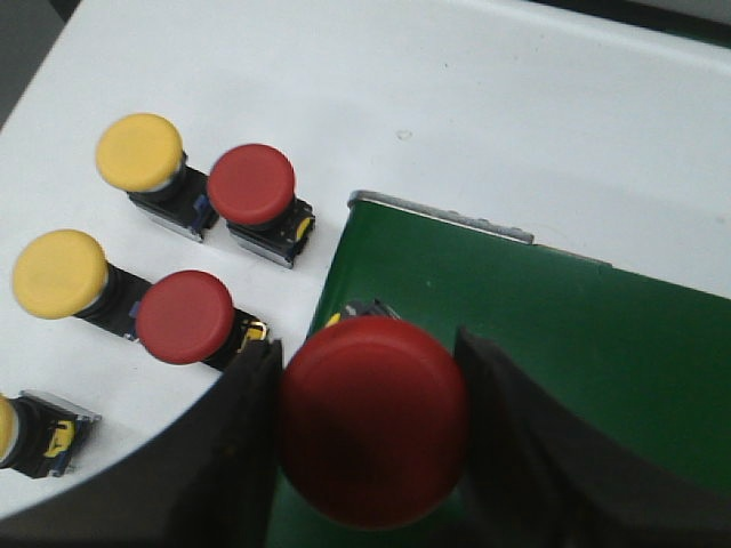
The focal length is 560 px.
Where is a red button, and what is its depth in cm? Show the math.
Pixel: (186, 311)
Edge pixels: (137, 317), (233, 317)
Size in pixels = 233 − 137 = 96 px
Actual size ≈ 3.8 cm
Depth = focal length × actual size ÷ size in pixels = 560 × 3.8 ÷ 96 = 22.2 cm
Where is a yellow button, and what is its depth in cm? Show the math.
Pixel: (141, 147)
Edge pixels: (96, 152), (182, 152)
Size in pixels = 182 − 96 = 86 px
Actual size ≈ 3.7 cm
Depth = focal length × actual size ÷ size in pixels = 560 × 3.7 ÷ 86 = 24.1 cm
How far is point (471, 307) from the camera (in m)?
0.227
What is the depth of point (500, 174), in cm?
32.1
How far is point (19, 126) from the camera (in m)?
0.340
